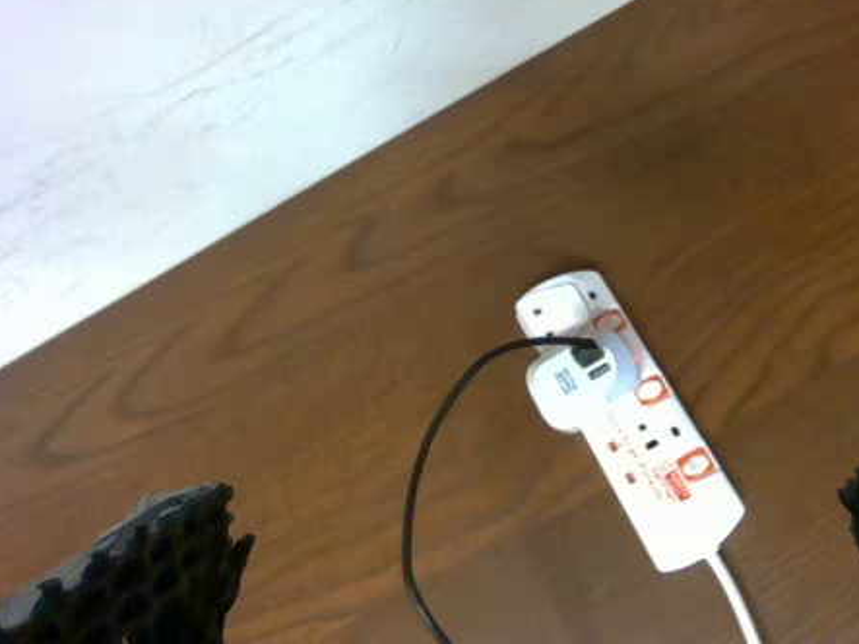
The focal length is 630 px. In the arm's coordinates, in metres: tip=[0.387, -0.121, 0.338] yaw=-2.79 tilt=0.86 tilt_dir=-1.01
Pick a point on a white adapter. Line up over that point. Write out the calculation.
White adapter: pixel (600, 390)
Where the gripper would land: (648, 552)
Error right in the picture ≈ -0.021 m
Error up in the picture ≈ 0.093 m
Picture right, in the arm's axes = (cos(yaw), sin(yaw)) = (cos(-2.79), sin(-2.79)) = (-0.939, -0.344)
Picture up, in the arm's axes = (-sin(yaw), cos(yaw)) = (0.344, -0.939)
Move = error right × picture right + error up × picture up = -0.021 × (-0.939, -0.344) + 0.093 × (0.344, -0.939) = (0.052, -0.080) m
Goal = tip + move = (0.387, -0.121) + (0.052, -0.080) = (0.439, -0.201) m
Distance to move = √(0.052² + (-0.080)²) = 0.095 m
Lined up already (within 0.02 m)? 0.095 ≥ 0.02, so no
